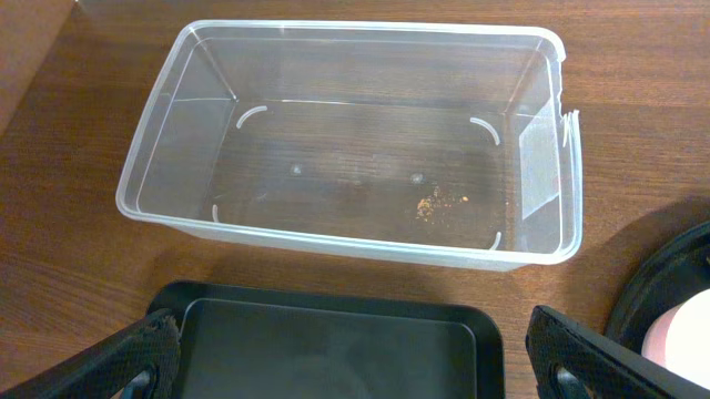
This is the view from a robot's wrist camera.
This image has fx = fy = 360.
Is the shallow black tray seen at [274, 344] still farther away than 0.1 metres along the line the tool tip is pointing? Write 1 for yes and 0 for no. 1
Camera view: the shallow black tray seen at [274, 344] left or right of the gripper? left
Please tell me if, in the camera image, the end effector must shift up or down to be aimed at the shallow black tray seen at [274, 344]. down
